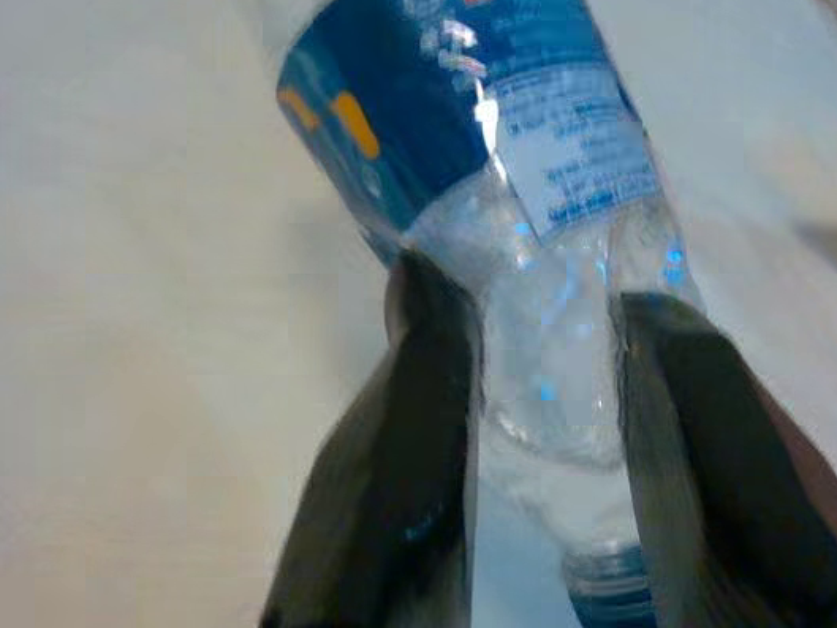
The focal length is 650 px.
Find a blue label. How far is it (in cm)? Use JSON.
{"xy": [461, 57], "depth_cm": 10.2}
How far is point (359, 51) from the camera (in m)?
0.103
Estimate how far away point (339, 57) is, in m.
0.105
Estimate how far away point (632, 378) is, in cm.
8.9
